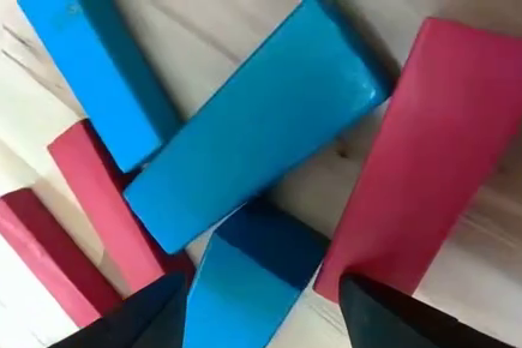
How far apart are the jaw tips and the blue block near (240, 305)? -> 1.2 cm
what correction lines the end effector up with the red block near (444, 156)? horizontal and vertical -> Right 3.6 cm / up 4.0 cm
